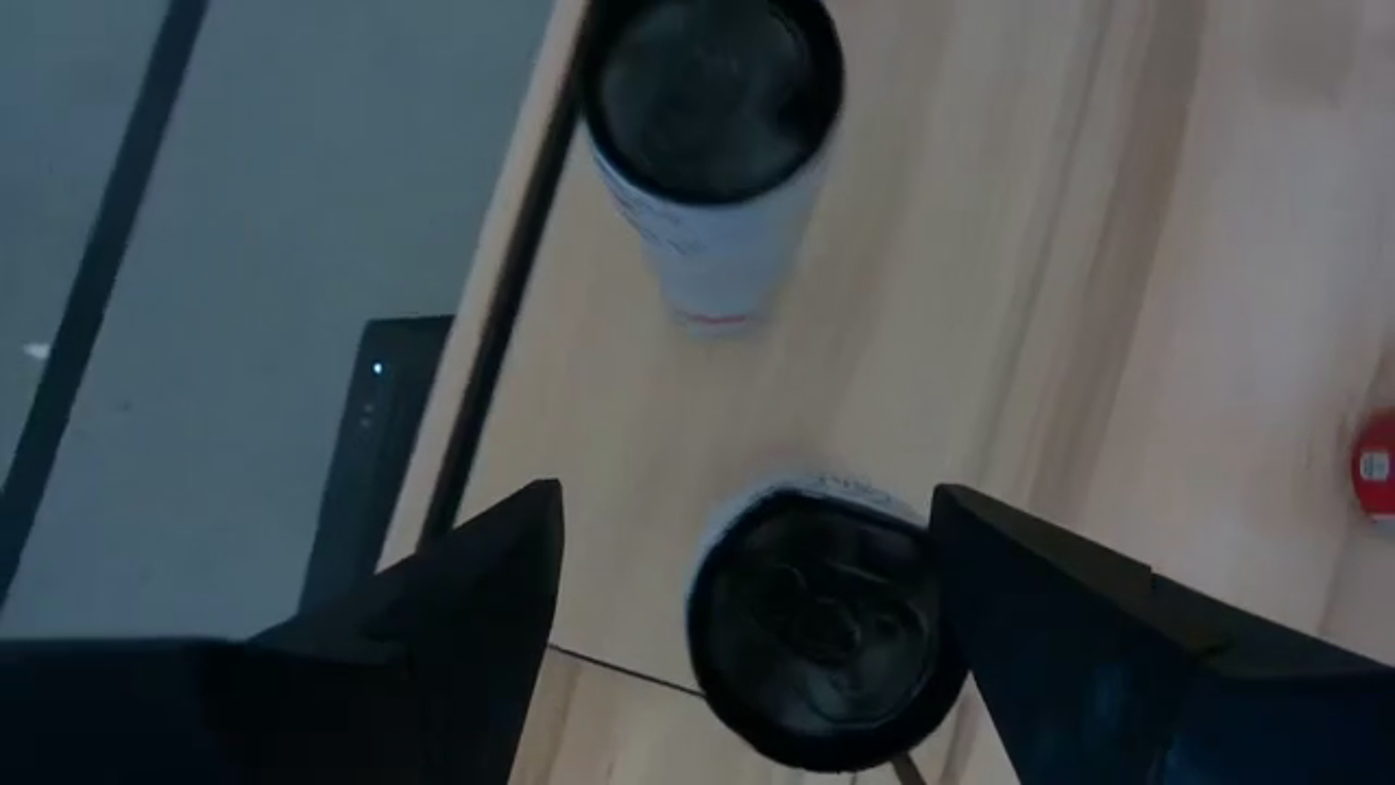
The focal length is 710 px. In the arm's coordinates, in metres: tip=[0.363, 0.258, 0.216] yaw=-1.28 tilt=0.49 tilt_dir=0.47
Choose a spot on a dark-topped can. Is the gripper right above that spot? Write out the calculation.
Dark-topped can: pixel (825, 633)
Where the gripper would land: (769, 517)
Offset right in the image: about 0.010 m
Offset up in the image: about -0.021 m
Image right, in the arm's axes = (cos(yaw), sin(yaw)) = (cos(-1.28), sin(-1.28)) = (0.287, -0.958)
Image up, in the arm's axes = (-sin(yaw), cos(yaw)) = (0.958, 0.287)
Move = offset right * image right + offset up * image up = 0.010 * (0.287, -0.958) + (-0.021) * (0.958, 0.287) = (-0.017, -0.016) m
Target = tip + move = (0.363, 0.258) + (-0.017, -0.016) = (0.346, 0.242) m
Length of the move = sqrt((-0.017)^2 + (-0.016)^2) = 0.023 m
Lined up (within 0.02 m)? 0.023 >= 0.02, so no
